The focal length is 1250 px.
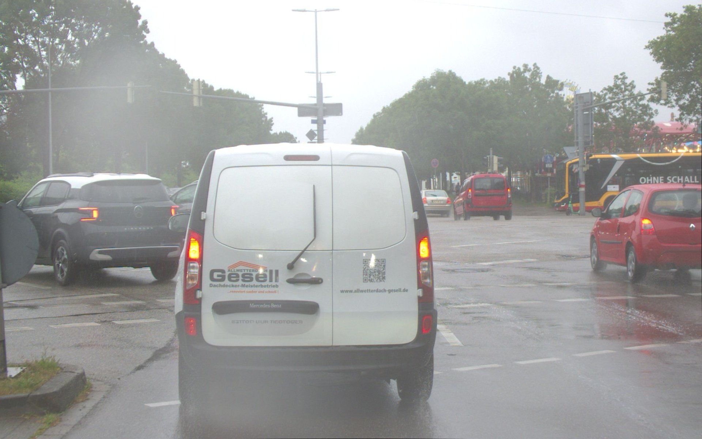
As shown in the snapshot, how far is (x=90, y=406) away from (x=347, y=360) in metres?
1.89

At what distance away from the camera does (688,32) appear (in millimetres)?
73960

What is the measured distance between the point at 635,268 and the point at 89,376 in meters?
11.7

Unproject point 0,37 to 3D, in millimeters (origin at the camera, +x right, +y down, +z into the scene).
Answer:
(-18030, -9128, 64958)

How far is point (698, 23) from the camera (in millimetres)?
73495

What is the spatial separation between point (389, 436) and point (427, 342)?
63cm

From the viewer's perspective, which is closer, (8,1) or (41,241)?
(41,241)

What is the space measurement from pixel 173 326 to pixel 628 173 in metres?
60.7

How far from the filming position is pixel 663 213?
17.8 metres

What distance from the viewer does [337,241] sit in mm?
7802

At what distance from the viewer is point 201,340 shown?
7792 mm

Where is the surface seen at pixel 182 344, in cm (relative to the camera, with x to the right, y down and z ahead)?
(-104, 80, 779)

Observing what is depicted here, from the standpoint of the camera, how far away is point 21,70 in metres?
64.0

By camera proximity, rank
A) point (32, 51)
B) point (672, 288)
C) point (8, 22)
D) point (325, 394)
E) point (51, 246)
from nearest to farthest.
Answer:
point (325, 394)
point (51, 246)
point (672, 288)
point (8, 22)
point (32, 51)

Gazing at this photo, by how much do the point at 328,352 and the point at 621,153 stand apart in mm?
60485

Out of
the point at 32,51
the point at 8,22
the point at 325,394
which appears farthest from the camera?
the point at 32,51

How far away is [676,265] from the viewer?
17675 mm

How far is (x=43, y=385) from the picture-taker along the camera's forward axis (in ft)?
27.5

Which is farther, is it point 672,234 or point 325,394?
point 672,234

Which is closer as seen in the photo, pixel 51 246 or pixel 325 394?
pixel 325 394

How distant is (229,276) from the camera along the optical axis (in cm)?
778

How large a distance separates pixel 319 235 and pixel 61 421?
2044 mm

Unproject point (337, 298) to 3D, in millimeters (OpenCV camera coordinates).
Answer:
(-72, 516, 7827)
